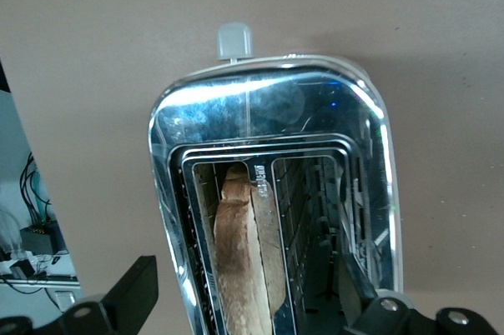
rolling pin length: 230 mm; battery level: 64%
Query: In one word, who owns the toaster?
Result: Unknown
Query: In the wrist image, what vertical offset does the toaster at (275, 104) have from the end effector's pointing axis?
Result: up 8 cm
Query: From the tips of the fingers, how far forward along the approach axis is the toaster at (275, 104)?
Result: 2 cm
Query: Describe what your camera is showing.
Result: A shiny metal toaster with bread in one of its two slots sits on a brownish surface, with my black gripper fingers at the bottom and some cables off to the left.
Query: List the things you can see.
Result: toaster, bread, table, cables, gripper fingers
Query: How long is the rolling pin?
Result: 230 mm
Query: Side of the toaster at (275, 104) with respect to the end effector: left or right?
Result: right
